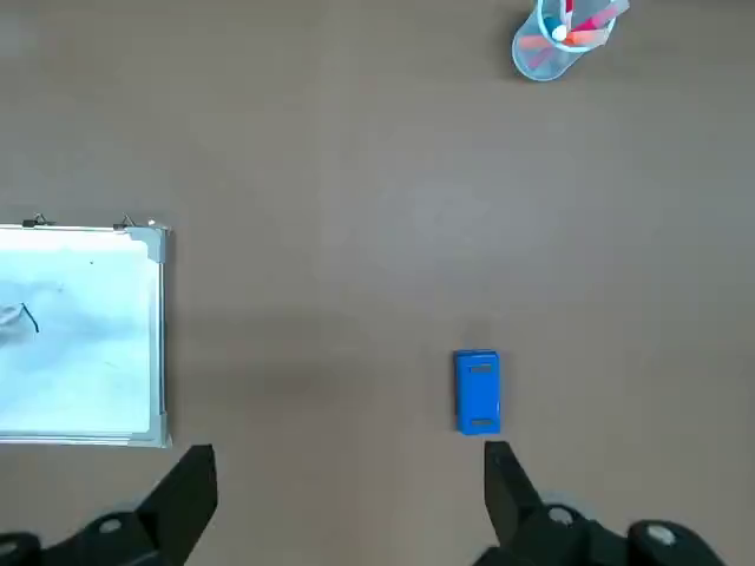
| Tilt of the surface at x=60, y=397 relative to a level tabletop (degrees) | 0 deg |
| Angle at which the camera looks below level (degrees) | 87 deg |
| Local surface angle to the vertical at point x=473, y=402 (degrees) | 88 deg |
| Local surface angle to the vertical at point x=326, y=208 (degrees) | 90 deg |
